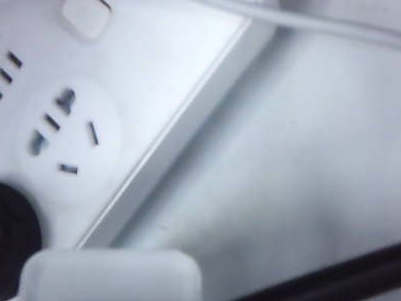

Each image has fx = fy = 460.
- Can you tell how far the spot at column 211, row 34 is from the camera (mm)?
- 129 mm.
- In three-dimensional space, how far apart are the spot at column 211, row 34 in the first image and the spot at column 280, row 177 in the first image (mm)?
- 48 mm.
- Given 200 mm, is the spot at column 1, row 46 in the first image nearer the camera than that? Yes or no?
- Yes.
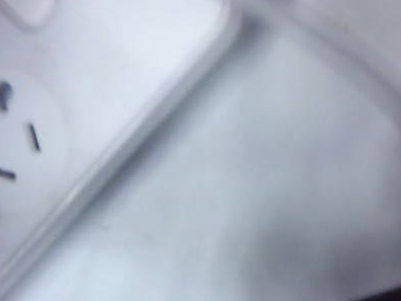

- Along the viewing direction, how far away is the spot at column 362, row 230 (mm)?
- 136 mm.
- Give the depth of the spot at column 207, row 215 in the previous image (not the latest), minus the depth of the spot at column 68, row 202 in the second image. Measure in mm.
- 23 mm.
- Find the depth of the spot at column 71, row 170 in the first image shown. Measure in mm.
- 141 mm.
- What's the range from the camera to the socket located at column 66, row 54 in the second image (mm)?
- 122 mm.
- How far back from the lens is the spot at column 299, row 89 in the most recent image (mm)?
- 136 mm.
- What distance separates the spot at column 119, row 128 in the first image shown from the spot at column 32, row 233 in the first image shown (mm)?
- 43 mm.
